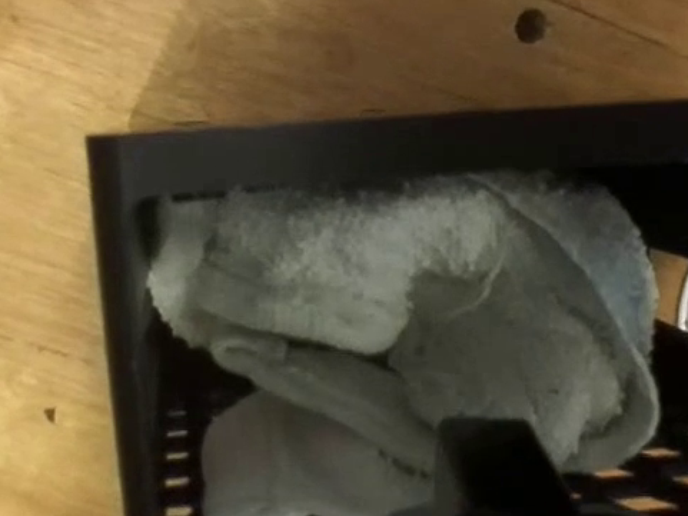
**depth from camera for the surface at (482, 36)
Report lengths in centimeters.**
It's 31 cm away.

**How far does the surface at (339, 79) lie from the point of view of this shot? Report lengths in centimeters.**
30 cm.

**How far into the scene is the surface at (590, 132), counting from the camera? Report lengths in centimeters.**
Maybe 17 cm.

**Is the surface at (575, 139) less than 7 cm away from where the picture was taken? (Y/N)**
N

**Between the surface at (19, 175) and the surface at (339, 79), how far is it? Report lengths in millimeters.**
That's roughly 94 mm.

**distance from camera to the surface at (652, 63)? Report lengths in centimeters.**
Roughly 32 cm.

